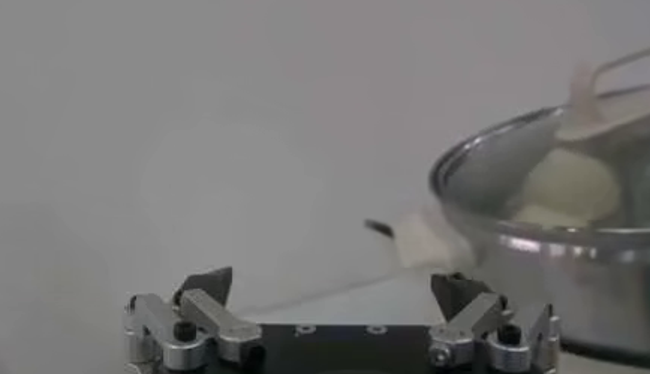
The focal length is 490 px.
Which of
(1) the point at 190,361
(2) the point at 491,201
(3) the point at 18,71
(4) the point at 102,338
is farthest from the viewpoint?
(4) the point at 102,338

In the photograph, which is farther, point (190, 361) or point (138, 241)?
point (138, 241)

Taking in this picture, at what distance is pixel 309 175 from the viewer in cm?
64.3

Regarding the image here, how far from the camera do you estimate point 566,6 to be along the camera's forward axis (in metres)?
0.587

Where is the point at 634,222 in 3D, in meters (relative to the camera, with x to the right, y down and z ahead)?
(0.236, 0.026, 0.383)

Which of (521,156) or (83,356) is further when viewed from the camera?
(83,356)

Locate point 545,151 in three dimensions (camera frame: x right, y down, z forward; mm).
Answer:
(189, -31, 427)

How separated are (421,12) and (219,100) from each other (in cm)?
27.0

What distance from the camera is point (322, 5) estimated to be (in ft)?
1.917

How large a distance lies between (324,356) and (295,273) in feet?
1.741

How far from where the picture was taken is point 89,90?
0.605 meters

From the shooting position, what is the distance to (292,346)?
0.159m

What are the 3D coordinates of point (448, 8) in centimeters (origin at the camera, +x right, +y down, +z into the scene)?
(14.8, -21.4, 58.5)

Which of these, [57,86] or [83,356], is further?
[83,356]

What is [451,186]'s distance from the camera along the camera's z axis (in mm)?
365

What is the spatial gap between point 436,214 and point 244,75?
0.357m

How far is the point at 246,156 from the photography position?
63.4 cm

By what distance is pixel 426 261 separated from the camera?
30.2 cm

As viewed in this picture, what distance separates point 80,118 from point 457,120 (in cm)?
48.1

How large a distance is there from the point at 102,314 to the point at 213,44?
0.405m

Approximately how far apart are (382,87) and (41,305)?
55.3cm

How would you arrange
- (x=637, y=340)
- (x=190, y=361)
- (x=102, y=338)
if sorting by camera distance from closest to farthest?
(x=190, y=361) → (x=637, y=340) → (x=102, y=338)

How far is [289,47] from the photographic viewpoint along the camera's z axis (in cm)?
59.7
